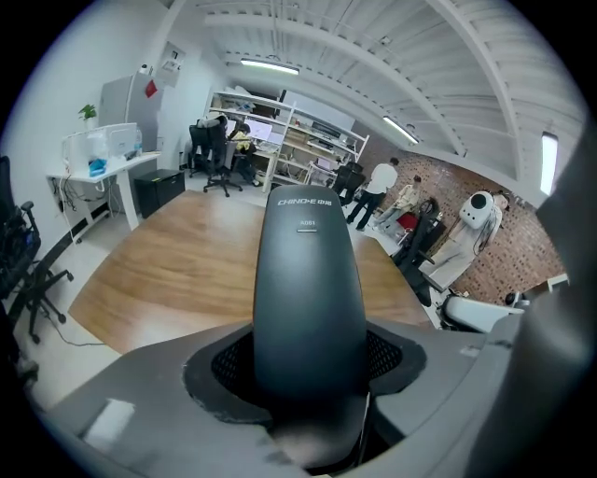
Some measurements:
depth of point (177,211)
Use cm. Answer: Somewhere near 35.6 centimeters.
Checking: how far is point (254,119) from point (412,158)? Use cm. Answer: About 411.6 centimeters apart.
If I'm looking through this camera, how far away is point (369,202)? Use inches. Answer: Somewhere near 91.9 inches.
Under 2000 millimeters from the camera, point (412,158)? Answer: no
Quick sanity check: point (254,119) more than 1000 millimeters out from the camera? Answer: yes
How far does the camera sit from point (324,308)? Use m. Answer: 0.082 meters.
